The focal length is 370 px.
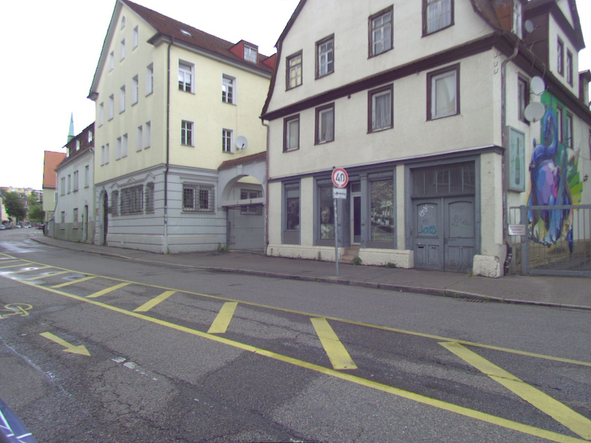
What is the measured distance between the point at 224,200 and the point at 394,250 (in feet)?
36.8

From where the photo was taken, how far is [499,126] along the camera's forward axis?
10927 millimetres

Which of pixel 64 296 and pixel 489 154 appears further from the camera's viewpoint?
pixel 489 154

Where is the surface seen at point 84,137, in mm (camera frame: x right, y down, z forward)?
(-19228, -7488, 33113)

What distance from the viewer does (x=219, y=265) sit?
14.3m

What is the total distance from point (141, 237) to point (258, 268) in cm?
1076

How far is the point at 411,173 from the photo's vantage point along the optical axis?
12.5 meters

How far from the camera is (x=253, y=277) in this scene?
11.5 metres

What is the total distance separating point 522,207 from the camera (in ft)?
35.9

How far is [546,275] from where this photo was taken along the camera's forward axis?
10752mm

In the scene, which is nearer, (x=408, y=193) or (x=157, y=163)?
(x=408, y=193)

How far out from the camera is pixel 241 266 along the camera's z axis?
45.1ft

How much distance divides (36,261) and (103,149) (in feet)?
41.4

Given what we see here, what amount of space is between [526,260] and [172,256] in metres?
14.8

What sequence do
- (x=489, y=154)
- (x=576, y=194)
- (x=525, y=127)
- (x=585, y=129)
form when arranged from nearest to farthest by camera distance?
(x=489, y=154) → (x=525, y=127) → (x=576, y=194) → (x=585, y=129)

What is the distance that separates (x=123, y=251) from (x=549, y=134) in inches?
829

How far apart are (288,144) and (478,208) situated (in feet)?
29.2

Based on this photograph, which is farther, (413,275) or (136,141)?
(136,141)

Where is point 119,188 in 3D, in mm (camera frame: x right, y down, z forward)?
(-11360, -2051, 23536)

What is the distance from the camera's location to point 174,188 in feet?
63.2

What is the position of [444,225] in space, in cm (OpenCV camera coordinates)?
(474, 12, 1188)

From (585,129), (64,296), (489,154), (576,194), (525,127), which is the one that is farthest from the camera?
(585,129)

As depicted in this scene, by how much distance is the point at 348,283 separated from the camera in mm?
10230
